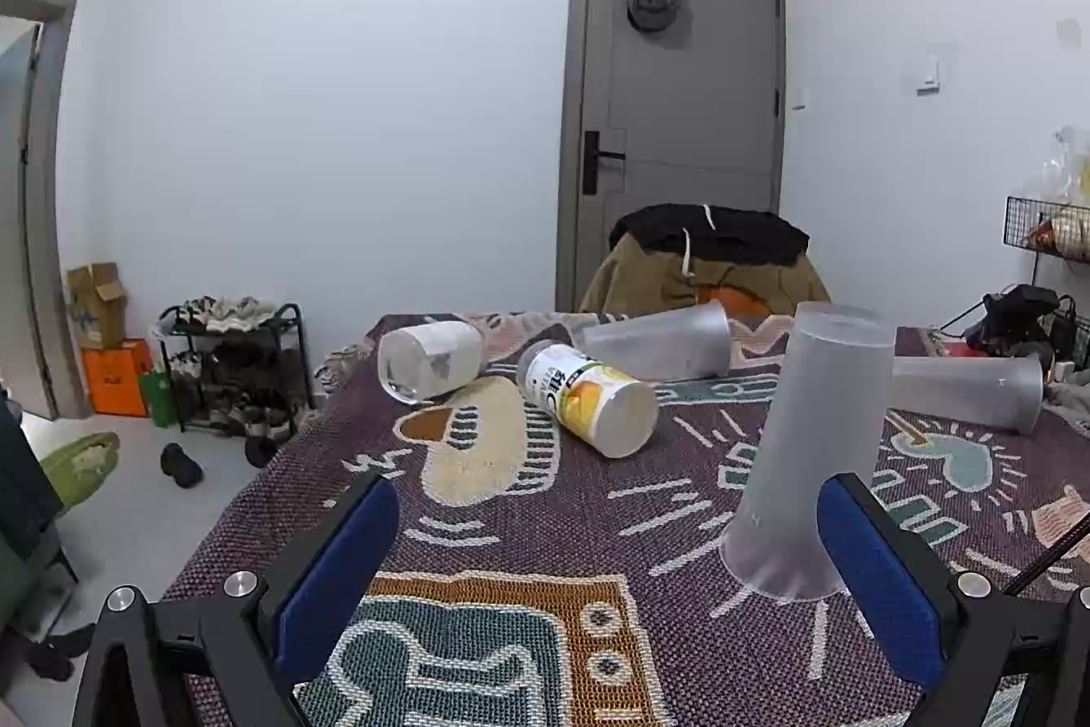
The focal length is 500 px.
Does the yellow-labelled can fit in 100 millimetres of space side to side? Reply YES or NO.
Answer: YES
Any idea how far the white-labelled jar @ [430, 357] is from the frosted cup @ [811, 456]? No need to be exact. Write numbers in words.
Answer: three hundred twenty-five millimetres
